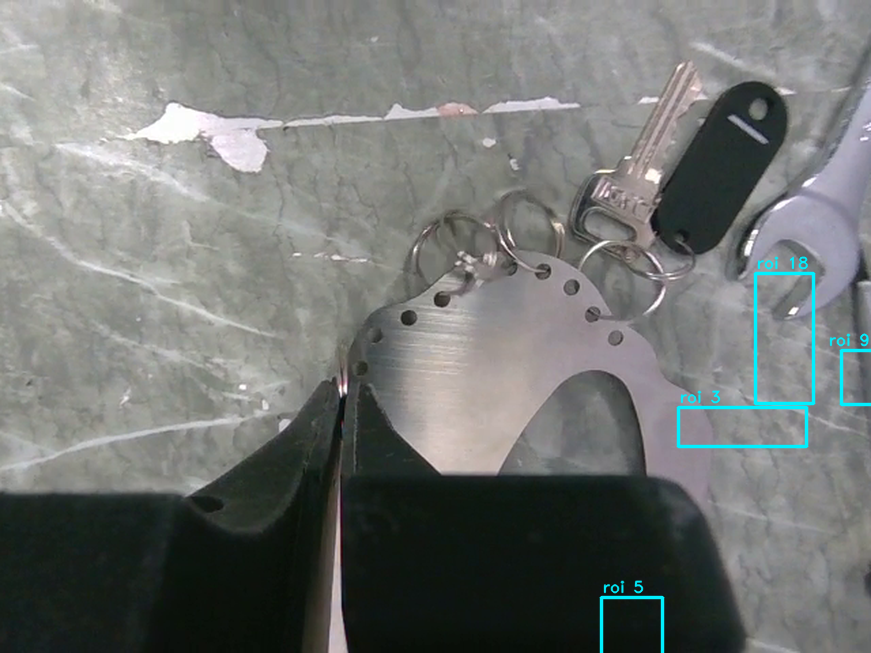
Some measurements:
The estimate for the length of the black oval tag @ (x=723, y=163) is 5 cm.
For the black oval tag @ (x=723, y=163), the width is 2 cm.
